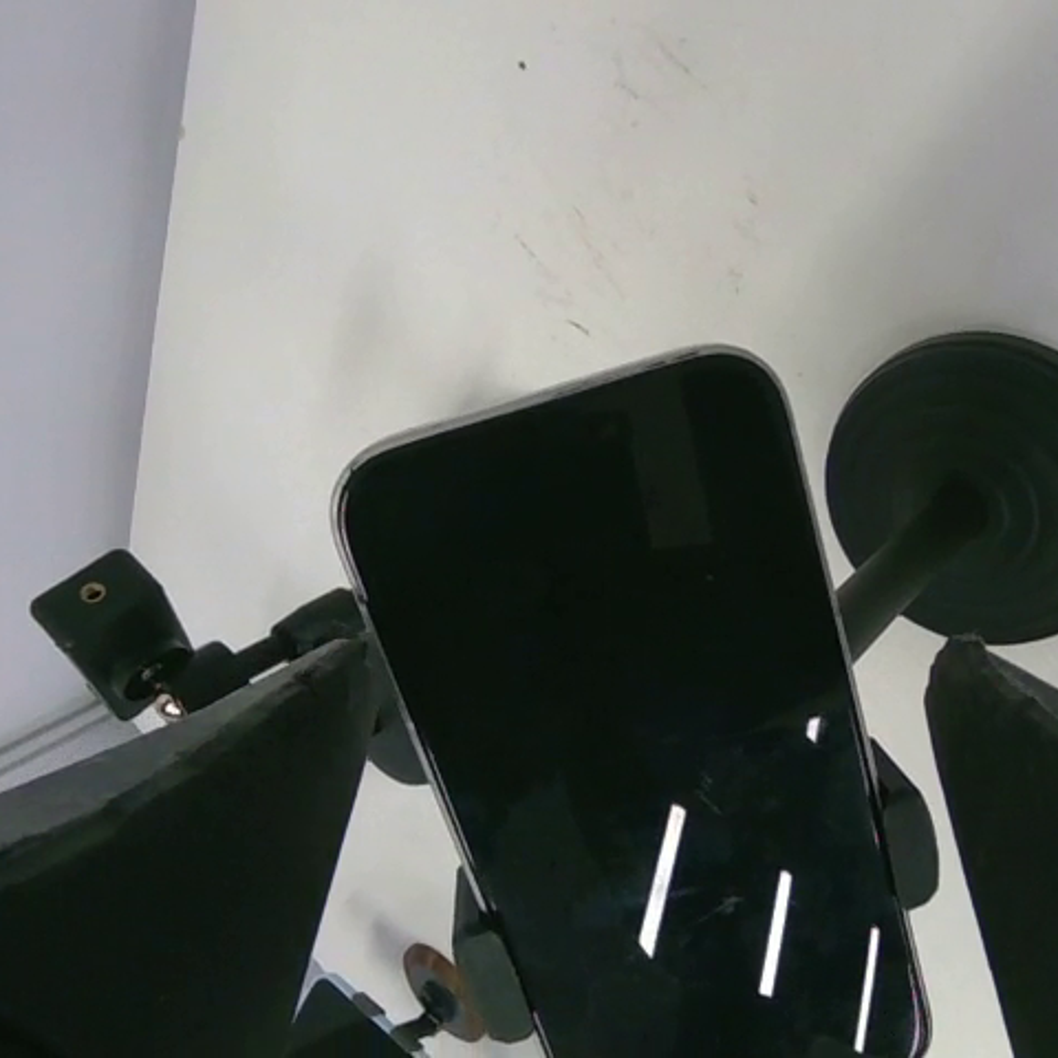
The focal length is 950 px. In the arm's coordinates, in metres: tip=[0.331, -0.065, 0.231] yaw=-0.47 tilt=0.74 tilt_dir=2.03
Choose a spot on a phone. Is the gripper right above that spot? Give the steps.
Phone: pixel (583, 552)
Spot straight below the gripper: (655, 650)
Offset right in the image ≈ -0.009 m
Offset up in the image ≈ 0.016 m
Image right, in the arm's axes = (cos(yaw), sin(yaw)) = (cos(-0.47), sin(-0.47)) = (0.892, -0.453)
Image up, in the arm's axes = (-sin(yaw), cos(yaw)) = (0.453, 0.892)
Move = offset right × image right + offset up × image up = -0.009 × (0.892, -0.453) + 0.016 × (0.453, 0.892) = (-0.001, 0.018) m
New position = tip + move = (0.331, -0.065) + (-0.001, 0.018) = (0.330, -0.047) m
Length of the move = √((-0.001)² + 0.018²) = 0.018 m
Lined up (within 0.02 m)? 0.018 < 0.02, so yes
